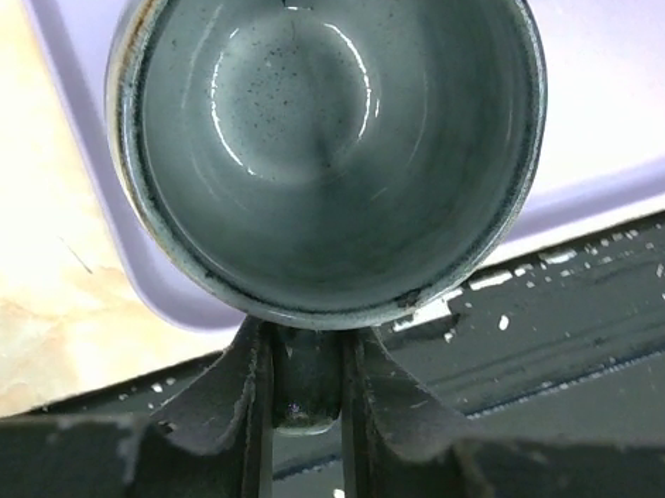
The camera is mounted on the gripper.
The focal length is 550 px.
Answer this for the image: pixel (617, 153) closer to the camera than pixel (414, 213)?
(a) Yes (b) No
b
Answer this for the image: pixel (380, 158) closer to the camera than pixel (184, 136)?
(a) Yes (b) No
b
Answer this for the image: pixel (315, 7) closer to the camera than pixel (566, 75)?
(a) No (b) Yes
b
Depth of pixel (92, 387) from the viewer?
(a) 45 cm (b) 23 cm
b
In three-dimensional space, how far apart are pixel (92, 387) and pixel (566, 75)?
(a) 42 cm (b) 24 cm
b
